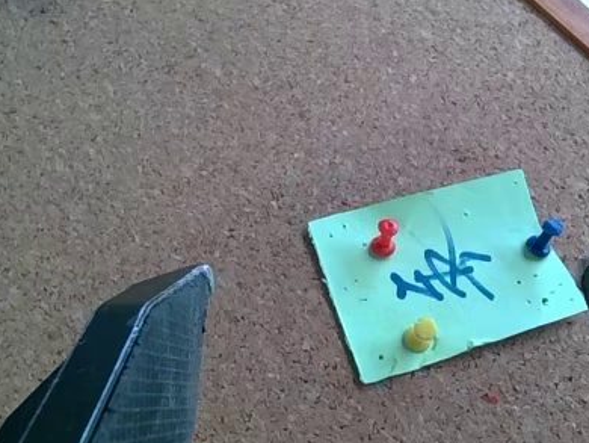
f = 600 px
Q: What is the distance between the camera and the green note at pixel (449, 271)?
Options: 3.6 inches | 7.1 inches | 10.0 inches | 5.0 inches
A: 7.1 inches
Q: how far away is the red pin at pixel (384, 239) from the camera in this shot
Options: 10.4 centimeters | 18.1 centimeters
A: 18.1 centimeters
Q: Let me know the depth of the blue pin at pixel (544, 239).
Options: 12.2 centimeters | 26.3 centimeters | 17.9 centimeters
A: 17.9 centimeters
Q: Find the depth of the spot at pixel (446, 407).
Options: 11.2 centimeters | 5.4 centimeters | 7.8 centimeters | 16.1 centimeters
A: 16.1 centimeters
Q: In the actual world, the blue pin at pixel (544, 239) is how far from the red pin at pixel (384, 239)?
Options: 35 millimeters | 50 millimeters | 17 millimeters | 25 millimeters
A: 50 millimeters
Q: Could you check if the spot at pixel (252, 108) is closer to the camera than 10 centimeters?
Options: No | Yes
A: No
